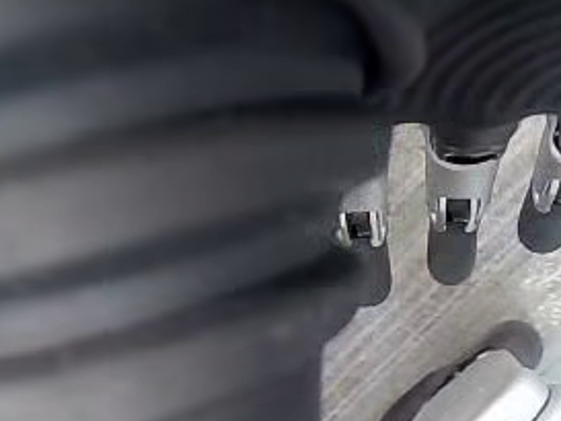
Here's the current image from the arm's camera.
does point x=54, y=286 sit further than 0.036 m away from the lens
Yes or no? Yes
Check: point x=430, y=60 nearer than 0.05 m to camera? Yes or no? No
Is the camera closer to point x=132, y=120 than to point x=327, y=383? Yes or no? Yes
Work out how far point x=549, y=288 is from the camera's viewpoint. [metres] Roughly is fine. 0.57 m
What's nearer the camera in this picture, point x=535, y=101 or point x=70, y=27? Point x=70, y=27
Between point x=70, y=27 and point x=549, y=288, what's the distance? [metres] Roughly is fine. 0.60 m
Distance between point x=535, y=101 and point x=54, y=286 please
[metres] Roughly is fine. 0.08 m
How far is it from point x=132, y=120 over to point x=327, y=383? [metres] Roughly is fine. 0.61 m
